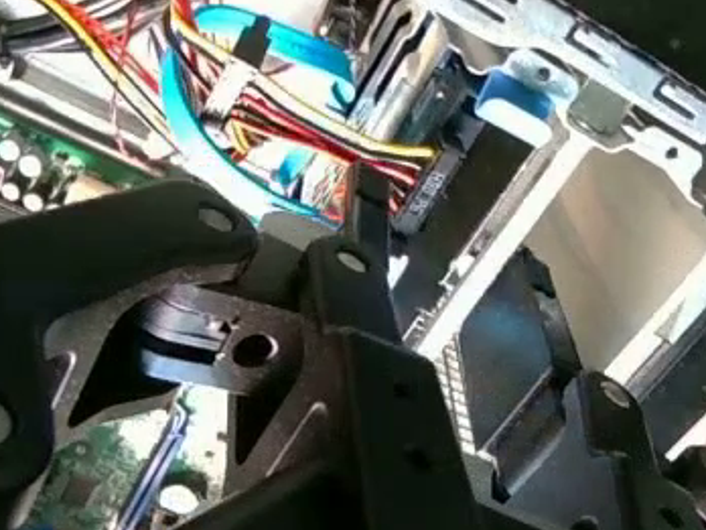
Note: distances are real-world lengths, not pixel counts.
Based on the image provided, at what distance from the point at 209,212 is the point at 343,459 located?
4.3 centimetres

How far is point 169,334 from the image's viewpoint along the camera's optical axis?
10.6cm

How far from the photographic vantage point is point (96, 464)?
1.352 feet

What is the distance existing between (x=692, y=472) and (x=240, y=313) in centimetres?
7.0

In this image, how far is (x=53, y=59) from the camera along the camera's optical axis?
0.32 metres

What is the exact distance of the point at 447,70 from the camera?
0.587 ft

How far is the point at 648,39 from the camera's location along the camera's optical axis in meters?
0.15

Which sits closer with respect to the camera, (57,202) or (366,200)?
(366,200)

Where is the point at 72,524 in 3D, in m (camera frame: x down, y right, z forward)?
(0.141, -0.152, 0.434)

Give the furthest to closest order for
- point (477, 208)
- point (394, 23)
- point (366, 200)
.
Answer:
point (394, 23), point (477, 208), point (366, 200)

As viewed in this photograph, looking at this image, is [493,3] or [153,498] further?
[153,498]

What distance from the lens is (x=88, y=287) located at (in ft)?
0.29

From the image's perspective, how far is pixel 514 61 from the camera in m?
0.17

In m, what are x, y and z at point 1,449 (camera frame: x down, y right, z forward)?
(0.015, -0.029, 0.066)

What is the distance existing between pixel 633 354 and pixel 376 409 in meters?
0.13

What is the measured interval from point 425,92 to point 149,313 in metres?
0.10

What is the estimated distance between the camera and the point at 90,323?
0.09m

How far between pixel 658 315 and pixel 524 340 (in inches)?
2.68

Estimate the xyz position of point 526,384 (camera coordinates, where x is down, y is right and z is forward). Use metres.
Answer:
(0.020, 0.029, 0.132)

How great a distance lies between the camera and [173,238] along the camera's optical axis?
0.10 metres

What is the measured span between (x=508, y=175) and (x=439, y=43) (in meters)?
0.03

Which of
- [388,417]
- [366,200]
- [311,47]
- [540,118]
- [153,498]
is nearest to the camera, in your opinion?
[388,417]
